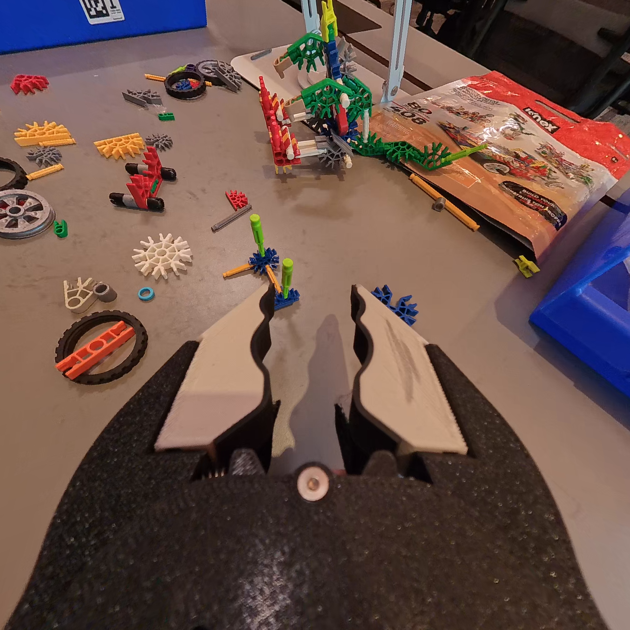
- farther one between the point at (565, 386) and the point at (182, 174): the point at (182, 174)
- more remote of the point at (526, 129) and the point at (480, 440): the point at (526, 129)
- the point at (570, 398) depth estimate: 18 centimetres
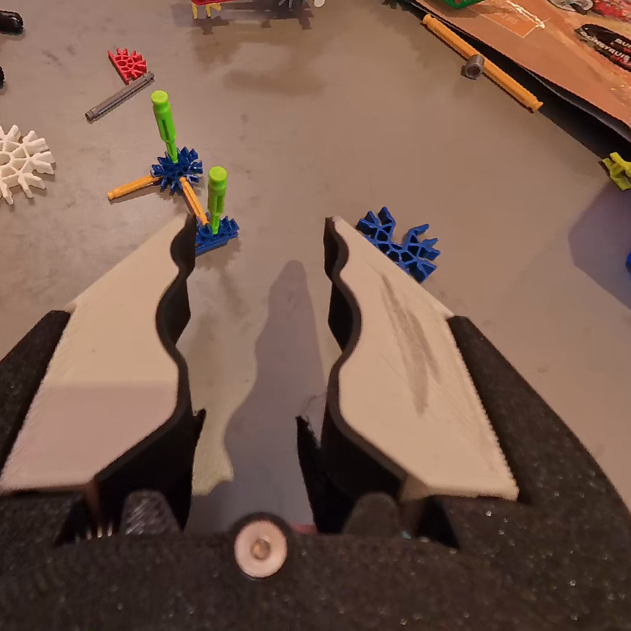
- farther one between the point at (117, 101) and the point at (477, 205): the point at (477, 205)
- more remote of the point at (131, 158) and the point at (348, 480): the point at (131, 158)
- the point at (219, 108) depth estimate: 20 centimetres
